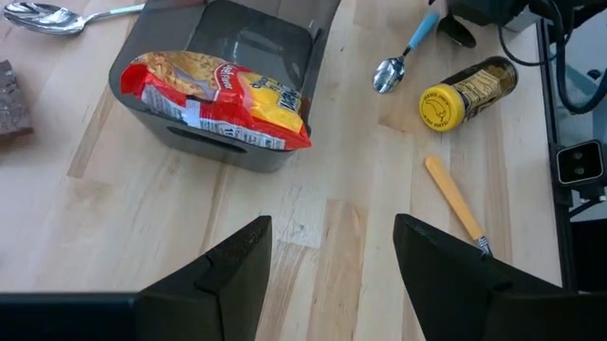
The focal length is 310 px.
Q1. Is it untrue that the packet at 194,88 is not left of the yellow lid?
A1. yes

Q2. To pass between the packet at 194,88 and the yellow lid without going around either, which side of the packet at 194,88 should the fingers skim past, left or right?
A2. right

Q3. Using a camera frame where z increases straight out from the lens, is the z value of the yellow lid larger than that of the packet at 194,88?
A3. yes

Q4. If the camera may only move in a straight line, which of the packet at 194,88 or the yellow lid is the longer trip to bump?
A4. the yellow lid

